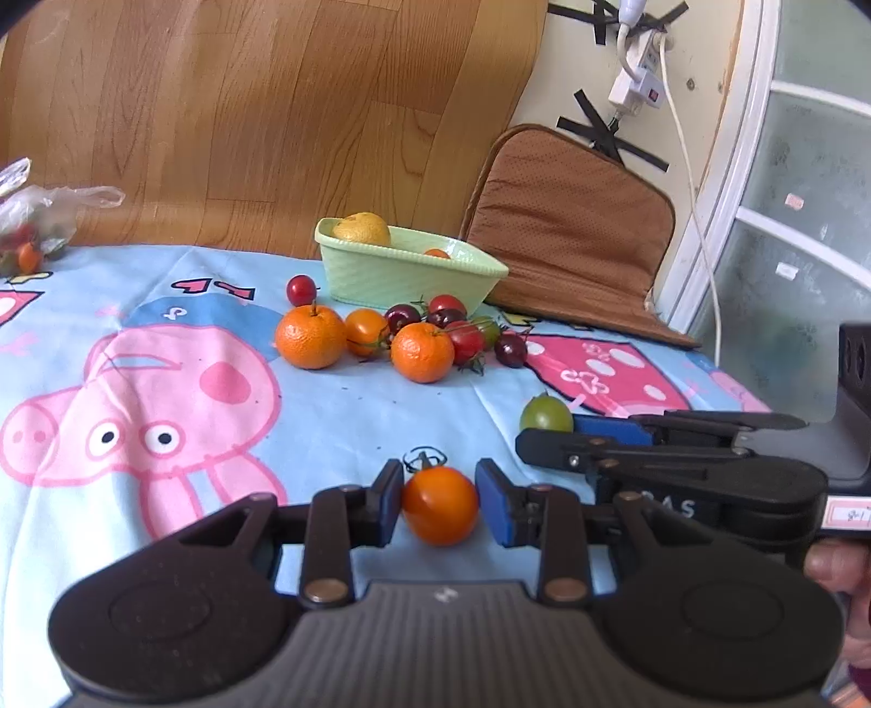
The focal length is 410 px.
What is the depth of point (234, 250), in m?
0.41
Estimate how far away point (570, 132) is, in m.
0.48
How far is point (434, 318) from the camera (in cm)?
29.8
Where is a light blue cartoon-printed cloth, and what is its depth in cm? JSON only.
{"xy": [149, 396], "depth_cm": 16.7}
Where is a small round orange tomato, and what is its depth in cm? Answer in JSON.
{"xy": [440, 502], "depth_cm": 13.8}
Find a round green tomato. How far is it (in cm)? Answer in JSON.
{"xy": [545, 412], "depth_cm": 20.6}
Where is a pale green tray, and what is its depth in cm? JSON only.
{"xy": [370, 276], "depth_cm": 31.8}
